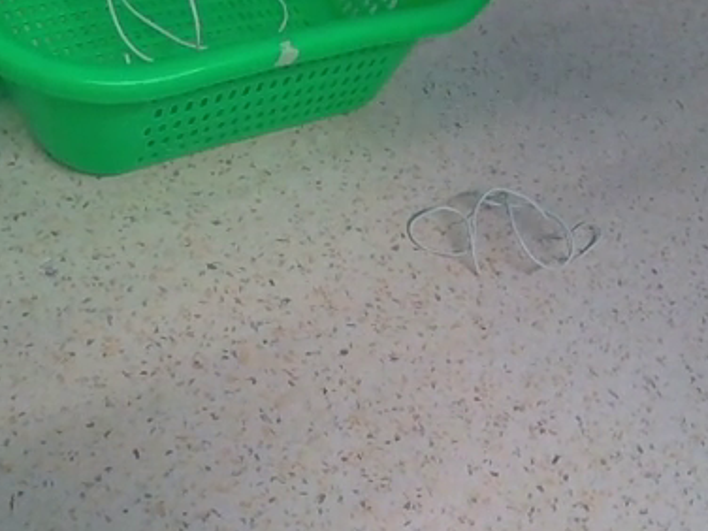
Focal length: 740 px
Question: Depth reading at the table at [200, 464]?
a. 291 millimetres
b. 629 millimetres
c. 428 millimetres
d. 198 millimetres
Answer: a

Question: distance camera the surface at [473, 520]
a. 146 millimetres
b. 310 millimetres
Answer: b

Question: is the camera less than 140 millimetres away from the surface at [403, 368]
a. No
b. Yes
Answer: a

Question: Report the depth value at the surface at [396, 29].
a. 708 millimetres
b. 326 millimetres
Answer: b

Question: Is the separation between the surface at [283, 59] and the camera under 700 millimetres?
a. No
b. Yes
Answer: b

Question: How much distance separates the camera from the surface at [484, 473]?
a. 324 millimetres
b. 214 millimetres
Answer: a

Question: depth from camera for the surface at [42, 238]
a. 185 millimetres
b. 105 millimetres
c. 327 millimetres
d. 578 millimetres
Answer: c

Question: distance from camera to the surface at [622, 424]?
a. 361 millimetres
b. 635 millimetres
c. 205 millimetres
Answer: a

